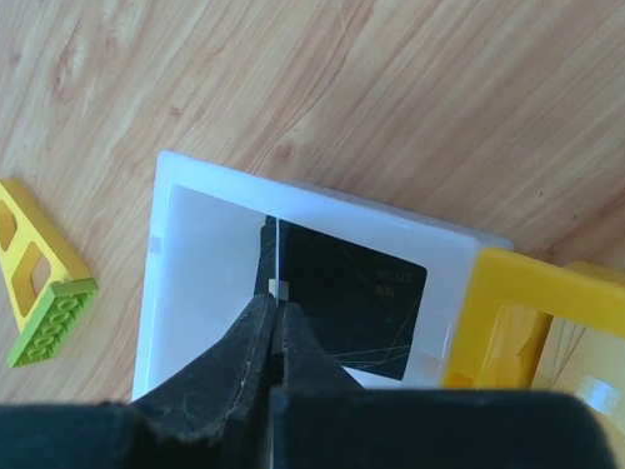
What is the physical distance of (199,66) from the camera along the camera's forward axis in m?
0.290

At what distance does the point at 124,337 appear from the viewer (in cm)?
35.0

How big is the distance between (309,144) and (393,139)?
4.4 centimetres

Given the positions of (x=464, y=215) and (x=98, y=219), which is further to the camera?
(x=98, y=219)

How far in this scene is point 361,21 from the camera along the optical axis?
0.230m

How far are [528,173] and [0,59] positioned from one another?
416mm

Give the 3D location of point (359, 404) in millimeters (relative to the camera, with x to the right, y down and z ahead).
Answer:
(3, 11, 34)

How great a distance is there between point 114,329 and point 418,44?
0.265m

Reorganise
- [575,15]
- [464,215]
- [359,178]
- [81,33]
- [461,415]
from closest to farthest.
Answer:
[461,415]
[575,15]
[464,215]
[359,178]
[81,33]

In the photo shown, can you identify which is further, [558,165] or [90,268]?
[90,268]

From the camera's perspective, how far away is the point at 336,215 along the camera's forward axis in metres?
0.153

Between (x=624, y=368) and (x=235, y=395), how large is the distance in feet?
0.388

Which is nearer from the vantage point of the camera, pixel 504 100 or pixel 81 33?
pixel 504 100

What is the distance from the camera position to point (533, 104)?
0.629ft

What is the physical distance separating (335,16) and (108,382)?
28.2 cm

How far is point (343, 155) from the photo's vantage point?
24.0cm

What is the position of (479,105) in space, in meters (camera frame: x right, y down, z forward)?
(0.062, -0.048, 0.203)

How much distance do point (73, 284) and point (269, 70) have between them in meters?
0.204

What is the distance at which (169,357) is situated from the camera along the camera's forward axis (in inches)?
8.08

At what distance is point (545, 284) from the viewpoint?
115 mm

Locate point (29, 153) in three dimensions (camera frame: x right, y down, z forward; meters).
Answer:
(-0.218, -0.063, 0.407)

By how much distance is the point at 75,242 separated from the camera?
376 millimetres

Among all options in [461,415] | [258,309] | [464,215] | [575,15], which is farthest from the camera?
[464,215]
